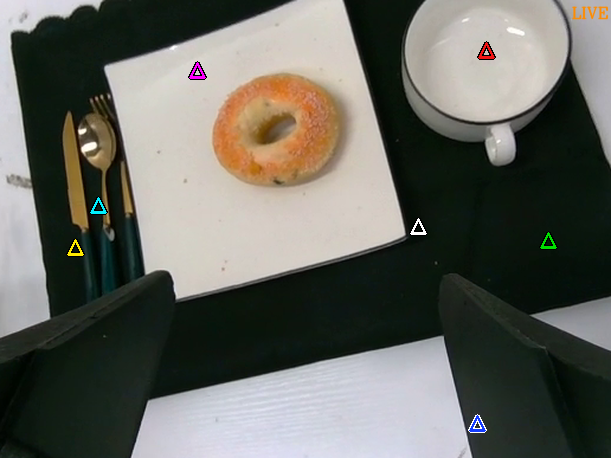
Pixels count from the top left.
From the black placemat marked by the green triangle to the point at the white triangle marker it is 3.5 in.
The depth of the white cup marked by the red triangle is 13.0 in.
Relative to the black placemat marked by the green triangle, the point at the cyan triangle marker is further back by 3.8 in.
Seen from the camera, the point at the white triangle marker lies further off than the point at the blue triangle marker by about 9.1 in.
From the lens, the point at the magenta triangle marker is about 15.4 in away.
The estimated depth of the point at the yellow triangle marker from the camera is 16.2 in.
